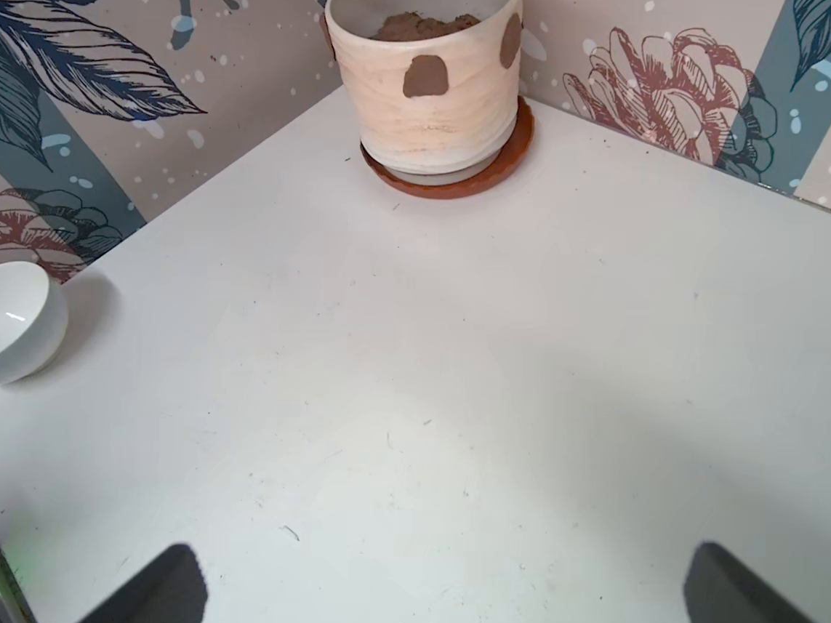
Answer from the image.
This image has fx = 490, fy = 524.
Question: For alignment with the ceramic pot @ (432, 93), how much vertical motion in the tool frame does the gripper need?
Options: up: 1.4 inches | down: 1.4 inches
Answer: up: 1.4 inches

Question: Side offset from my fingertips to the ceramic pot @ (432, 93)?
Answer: Left: 0.5 inches

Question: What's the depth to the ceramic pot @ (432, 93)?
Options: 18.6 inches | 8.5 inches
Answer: 18.6 inches

